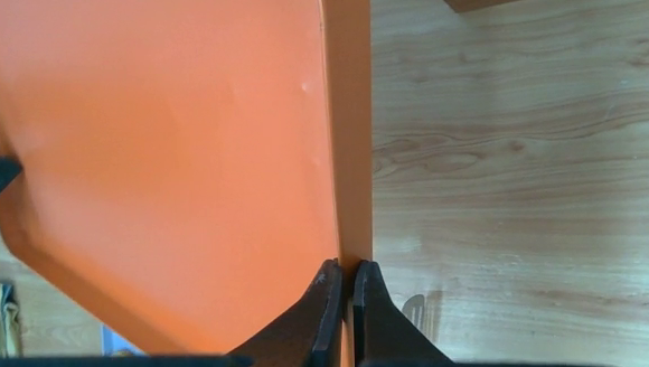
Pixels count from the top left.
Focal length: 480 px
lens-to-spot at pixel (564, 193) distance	13.0 in.
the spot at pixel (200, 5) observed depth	6.7 in.
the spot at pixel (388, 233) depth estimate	16.1 in.
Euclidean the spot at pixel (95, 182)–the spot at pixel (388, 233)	9.1 in.
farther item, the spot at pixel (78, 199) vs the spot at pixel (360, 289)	The spot at pixel (78, 199).
